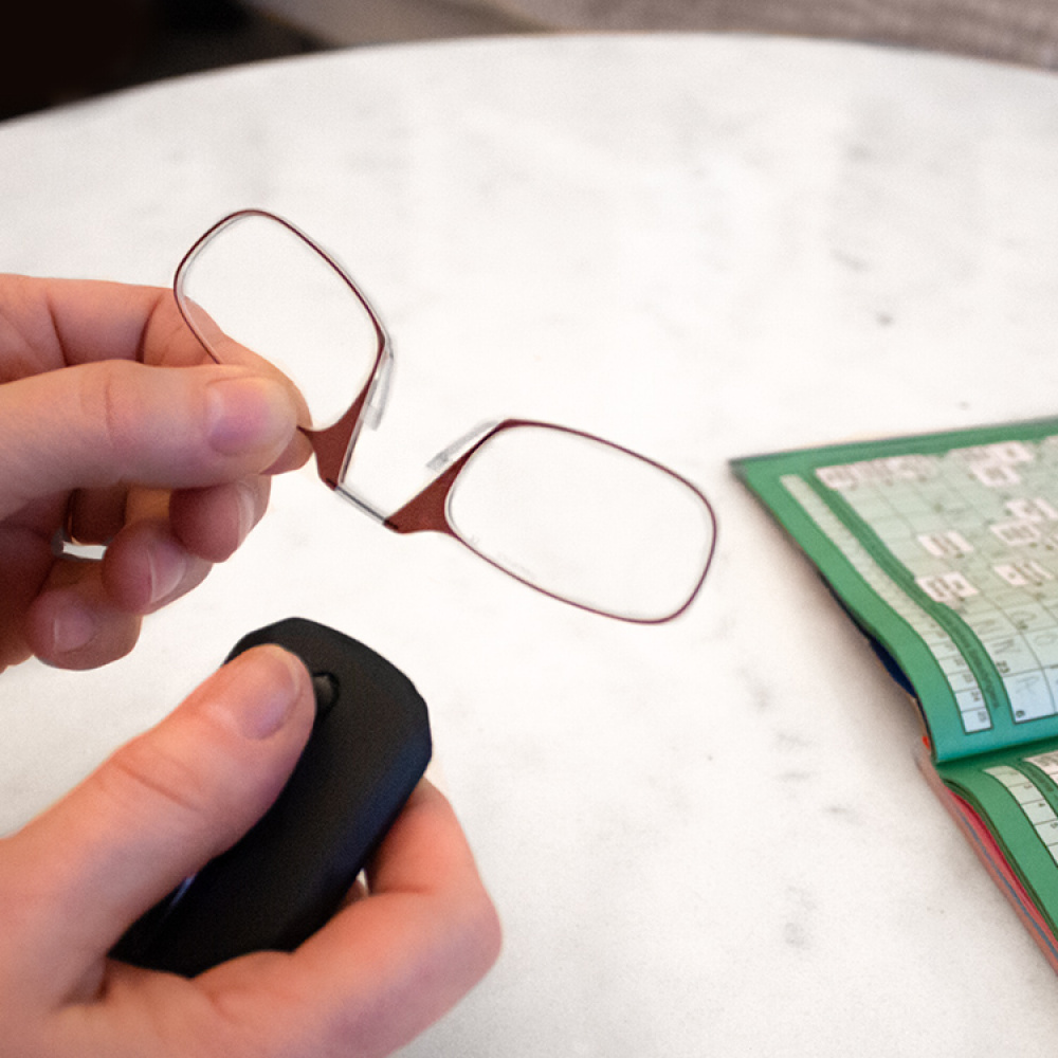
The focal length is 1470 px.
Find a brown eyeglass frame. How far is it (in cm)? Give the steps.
Pixel: (439, 488)
Edge pixels: (177, 268), (676, 615)
Span in the image = √((676 − 177)² + (615 − 268)²) = 608 px
Physical span ≈ 10.3 cm
Depth = focal length × physical span / span in the image = 1470 × 10.3 / 608 = 24.9 cm
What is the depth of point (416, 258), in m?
0.36
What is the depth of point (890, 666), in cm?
26.4
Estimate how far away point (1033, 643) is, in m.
0.26
